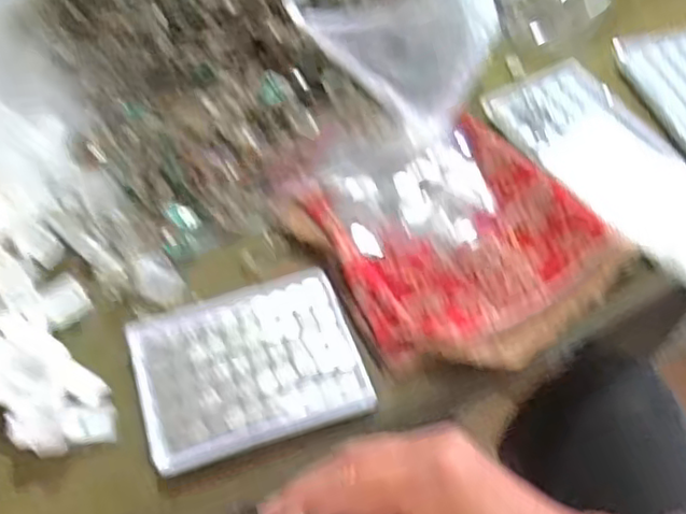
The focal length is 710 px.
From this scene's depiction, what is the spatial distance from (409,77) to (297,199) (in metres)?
0.116

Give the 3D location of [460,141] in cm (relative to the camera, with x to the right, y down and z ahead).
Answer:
(8.5, -8.3, 51.0)

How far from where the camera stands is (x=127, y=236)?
47.9 centimetres

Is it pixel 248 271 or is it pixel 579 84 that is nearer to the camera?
pixel 248 271

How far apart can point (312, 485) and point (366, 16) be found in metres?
0.320

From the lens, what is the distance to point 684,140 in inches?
21.13

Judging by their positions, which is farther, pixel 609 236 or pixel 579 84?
pixel 579 84

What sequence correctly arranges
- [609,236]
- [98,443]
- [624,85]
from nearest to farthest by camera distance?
[98,443] < [609,236] < [624,85]

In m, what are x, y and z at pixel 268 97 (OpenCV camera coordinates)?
(-0.055, -0.117, 0.519)

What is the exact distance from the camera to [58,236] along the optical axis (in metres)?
0.463

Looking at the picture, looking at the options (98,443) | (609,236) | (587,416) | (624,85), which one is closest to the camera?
(98,443)

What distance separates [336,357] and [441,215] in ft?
0.413

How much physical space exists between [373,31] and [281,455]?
11.30 inches

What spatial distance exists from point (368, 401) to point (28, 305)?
0.718ft

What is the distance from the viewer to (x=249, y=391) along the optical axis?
41.8cm

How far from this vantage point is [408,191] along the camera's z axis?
488 mm

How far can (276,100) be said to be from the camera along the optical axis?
0.520m

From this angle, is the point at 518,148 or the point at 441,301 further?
the point at 518,148

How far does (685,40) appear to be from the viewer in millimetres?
586

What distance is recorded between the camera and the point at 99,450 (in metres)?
0.410

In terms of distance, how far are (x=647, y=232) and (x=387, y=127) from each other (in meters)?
0.194

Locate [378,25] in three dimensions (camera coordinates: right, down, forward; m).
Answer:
(0.024, -0.159, 0.486)

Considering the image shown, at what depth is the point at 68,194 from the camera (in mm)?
468
